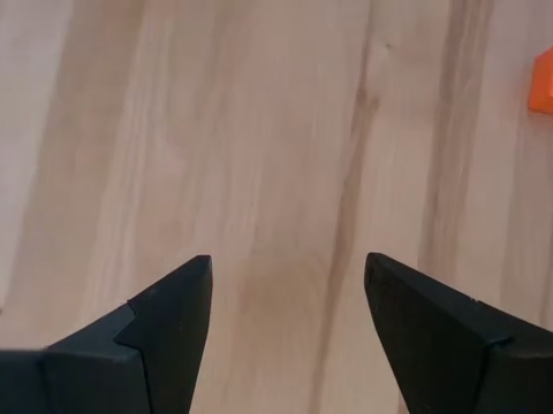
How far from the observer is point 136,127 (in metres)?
0.221

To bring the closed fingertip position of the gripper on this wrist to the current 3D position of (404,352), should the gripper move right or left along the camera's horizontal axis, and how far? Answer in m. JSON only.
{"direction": "right", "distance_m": 0.025}

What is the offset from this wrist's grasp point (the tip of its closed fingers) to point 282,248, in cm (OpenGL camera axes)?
(0.0, -0.4, -10.3)

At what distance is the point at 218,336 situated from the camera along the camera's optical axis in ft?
0.679

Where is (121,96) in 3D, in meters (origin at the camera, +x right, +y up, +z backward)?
(-0.095, 0.068, -0.224)

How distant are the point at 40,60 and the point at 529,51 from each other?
0.976 ft

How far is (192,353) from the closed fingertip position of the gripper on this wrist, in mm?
37

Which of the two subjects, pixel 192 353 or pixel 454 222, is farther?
pixel 454 222

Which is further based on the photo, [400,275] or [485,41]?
[485,41]

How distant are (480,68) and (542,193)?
0.263 feet

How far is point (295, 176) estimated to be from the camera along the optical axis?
0.218 meters

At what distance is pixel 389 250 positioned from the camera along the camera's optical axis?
0.213 meters

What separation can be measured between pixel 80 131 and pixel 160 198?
6.6 centimetres

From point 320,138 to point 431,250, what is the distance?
0.089m

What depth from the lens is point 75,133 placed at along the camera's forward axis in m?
0.221

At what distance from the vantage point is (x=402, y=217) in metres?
0.215

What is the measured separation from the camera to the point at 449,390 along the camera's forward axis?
6.9cm

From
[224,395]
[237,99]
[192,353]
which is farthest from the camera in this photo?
[237,99]

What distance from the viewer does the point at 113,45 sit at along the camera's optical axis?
8.96 inches

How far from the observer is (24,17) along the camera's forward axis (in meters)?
0.230

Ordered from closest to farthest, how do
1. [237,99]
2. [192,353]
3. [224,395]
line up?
[192,353]
[224,395]
[237,99]

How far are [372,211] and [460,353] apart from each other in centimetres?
15.3

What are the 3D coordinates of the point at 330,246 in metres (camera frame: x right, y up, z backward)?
(0.030, -0.023, -0.213)

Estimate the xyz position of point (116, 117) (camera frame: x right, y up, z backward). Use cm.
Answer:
(-9.7, 5.4, -22.2)

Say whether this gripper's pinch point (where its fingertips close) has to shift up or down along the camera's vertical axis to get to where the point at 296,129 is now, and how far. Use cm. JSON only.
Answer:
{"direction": "up", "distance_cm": 6.6}

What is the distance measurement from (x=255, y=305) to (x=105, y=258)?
0.092m

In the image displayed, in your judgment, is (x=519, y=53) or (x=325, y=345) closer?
(x=325, y=345)
